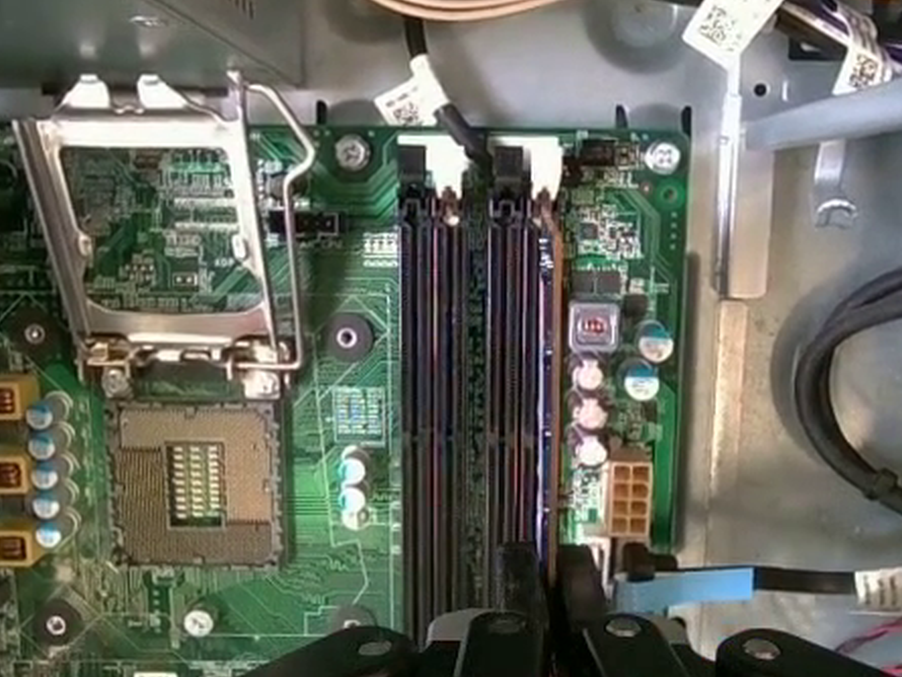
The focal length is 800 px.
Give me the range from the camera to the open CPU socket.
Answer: 196 mm
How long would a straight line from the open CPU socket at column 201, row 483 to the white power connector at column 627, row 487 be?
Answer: 104 mm
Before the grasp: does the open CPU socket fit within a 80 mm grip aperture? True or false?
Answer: true
